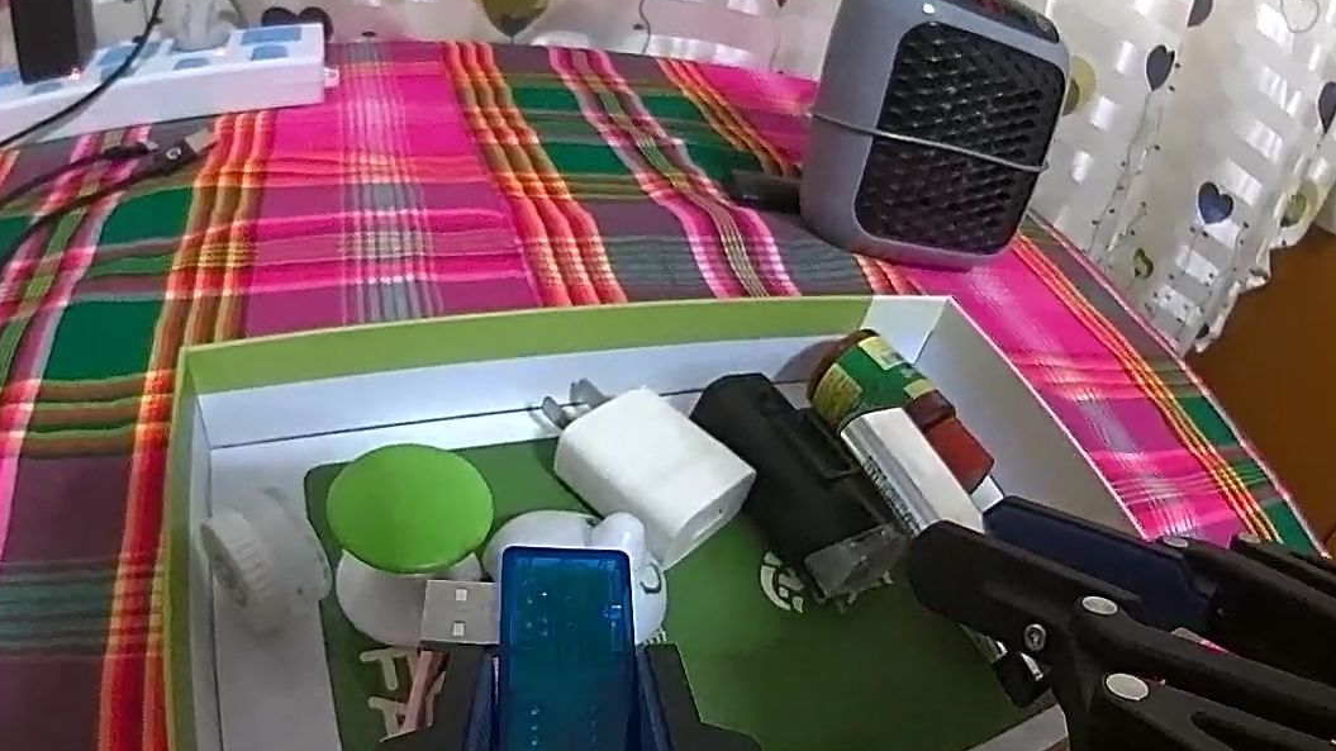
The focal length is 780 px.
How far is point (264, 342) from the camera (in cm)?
17.6
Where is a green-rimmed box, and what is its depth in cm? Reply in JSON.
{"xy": [876, 713], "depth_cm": 16.8}
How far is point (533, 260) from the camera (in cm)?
27.3
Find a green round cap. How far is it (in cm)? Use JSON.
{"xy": [413, 507], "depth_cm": 15.3}
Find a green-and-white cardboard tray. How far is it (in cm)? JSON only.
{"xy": [265, 410], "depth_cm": 18.9}
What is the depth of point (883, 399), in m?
0.204
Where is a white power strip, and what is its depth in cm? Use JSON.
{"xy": [265, 67], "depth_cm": 33.1}
